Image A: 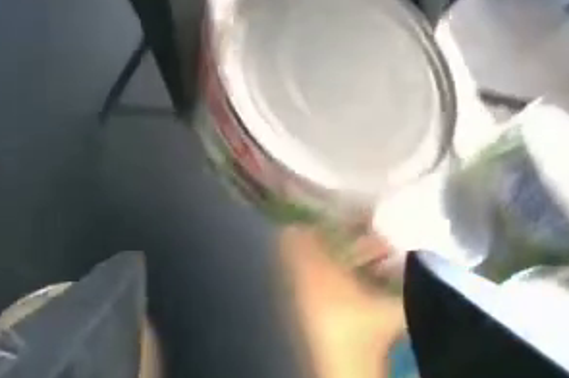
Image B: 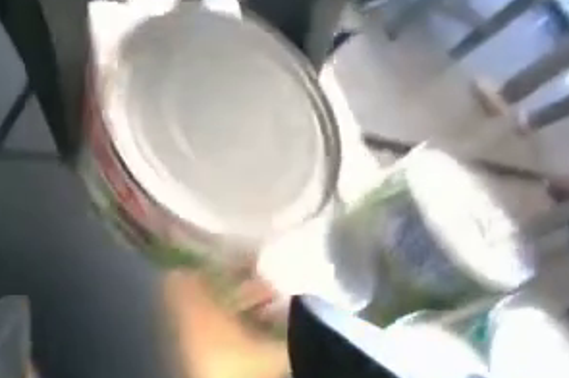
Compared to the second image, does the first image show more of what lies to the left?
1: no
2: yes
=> 2
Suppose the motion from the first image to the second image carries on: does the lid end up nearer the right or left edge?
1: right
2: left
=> 2
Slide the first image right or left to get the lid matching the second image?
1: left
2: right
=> 1
